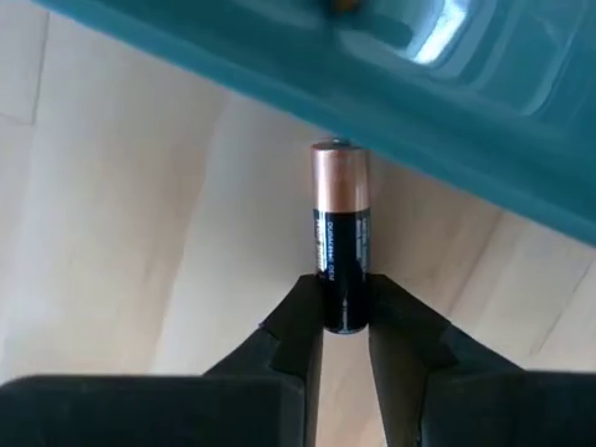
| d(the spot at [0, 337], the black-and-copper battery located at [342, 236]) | 10.6 centimeters |
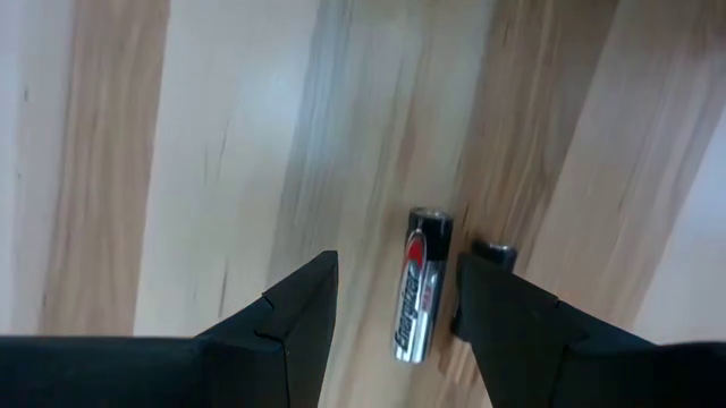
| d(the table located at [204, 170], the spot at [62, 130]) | 4.6 centimeters |
